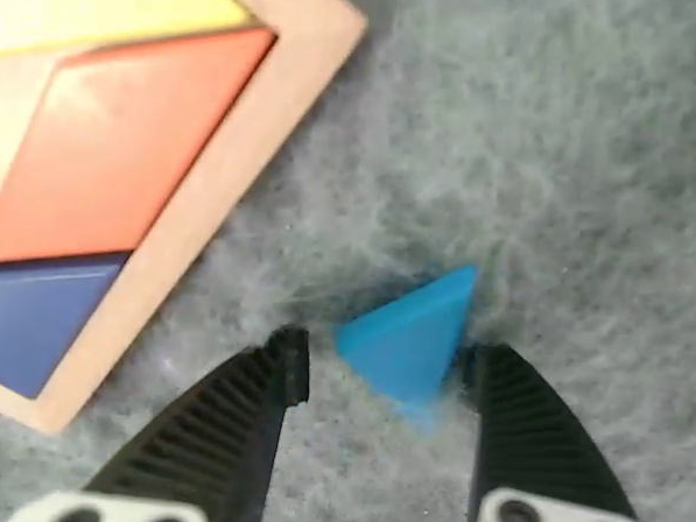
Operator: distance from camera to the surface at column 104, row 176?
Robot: 9.8 centimetres.
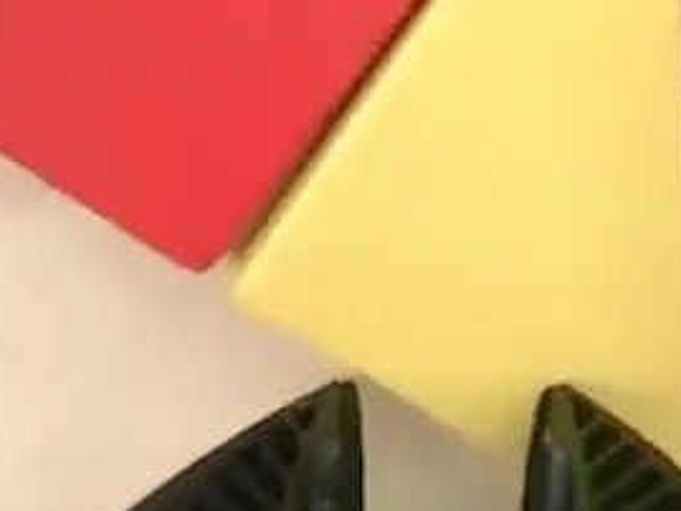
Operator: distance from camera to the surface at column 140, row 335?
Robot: 12.7 centimetres.
